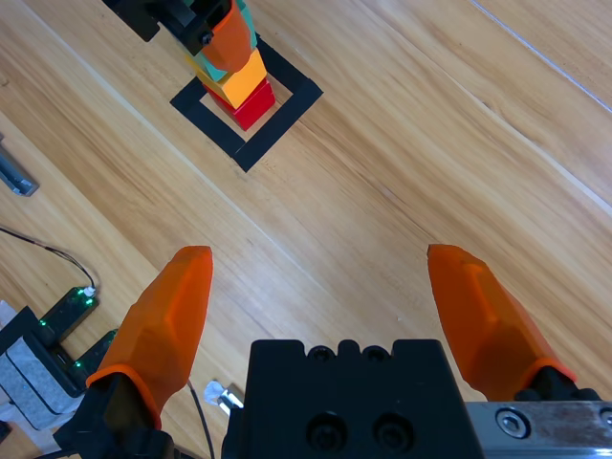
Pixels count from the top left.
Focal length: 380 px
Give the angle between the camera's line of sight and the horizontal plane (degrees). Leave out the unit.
83
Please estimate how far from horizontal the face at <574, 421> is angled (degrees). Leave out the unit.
52
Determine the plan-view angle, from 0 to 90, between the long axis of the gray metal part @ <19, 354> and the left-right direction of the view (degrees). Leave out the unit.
42
